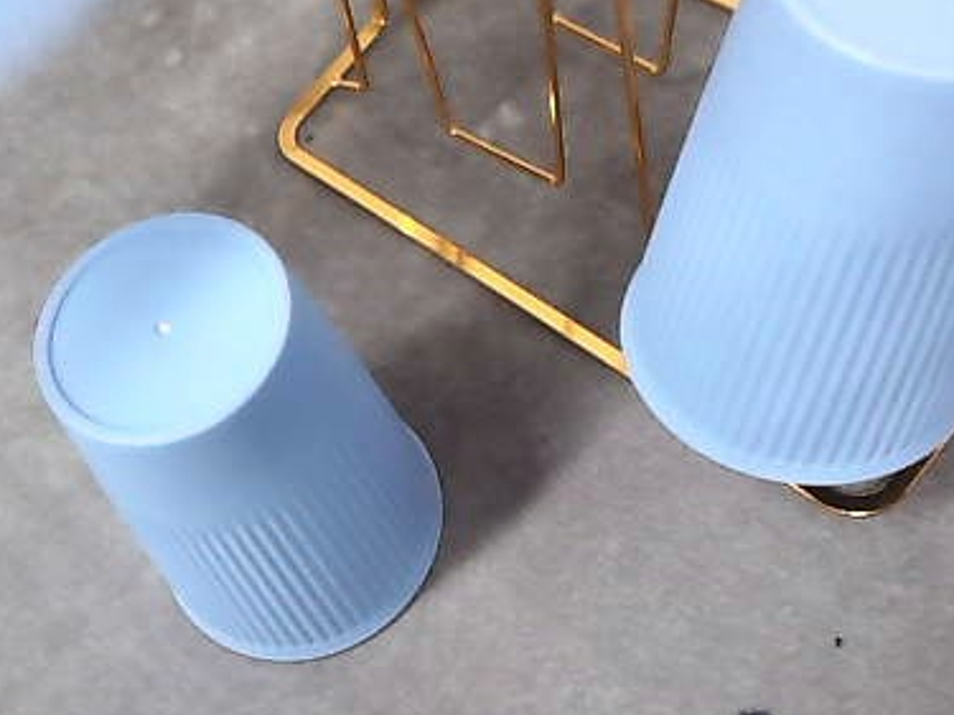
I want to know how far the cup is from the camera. 227 mm
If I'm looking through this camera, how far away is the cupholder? 364 mm
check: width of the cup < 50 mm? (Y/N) N
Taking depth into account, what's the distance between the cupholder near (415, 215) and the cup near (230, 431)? 161 mm
